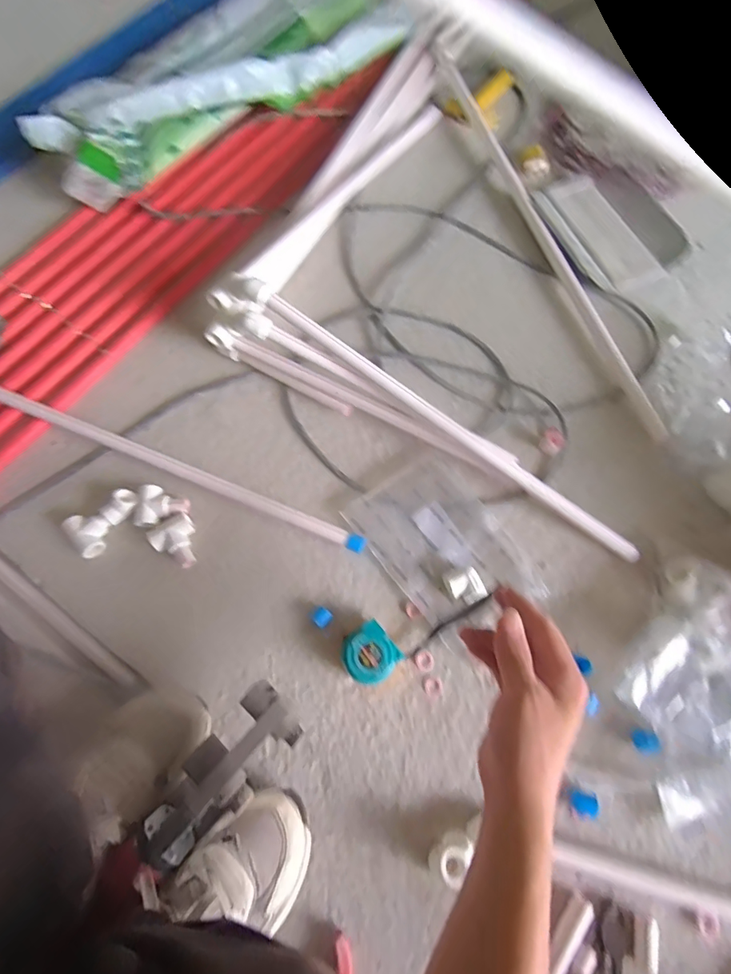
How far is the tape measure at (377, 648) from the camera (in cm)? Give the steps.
Opposite edges: (350, 633), (387, 678)
Physical span ≈ 7.0 cm
Span in the image = √((387 - 350)² + (678 - 633)²) = 58 px
Focal length ≈ 470 px
Depth = focal length × physical span / span in the image = 470 × 7.0 / 58 = 56.7 cm
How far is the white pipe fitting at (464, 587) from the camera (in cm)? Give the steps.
Opposite edges: (452, 568), (471, 603)
Physical span ≈ 5.0 cm
Span in the image = √((471 - 452)² + (603 - 568)²) = 40 px
Depth = focal length × physical span / span in the image = 470 × 5.0 / 40 = 58.8 cm
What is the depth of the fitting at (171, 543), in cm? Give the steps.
Opposite edges: (182, 511), (183, 568)
Physical span ≈ 7.5 cm
Span in the image = √((183 - 182)² + (568 - 511)²) = 57 px
Depth = focal length × physical span / span in the image = 470 × 7.5 / 57 = 61.8 cm
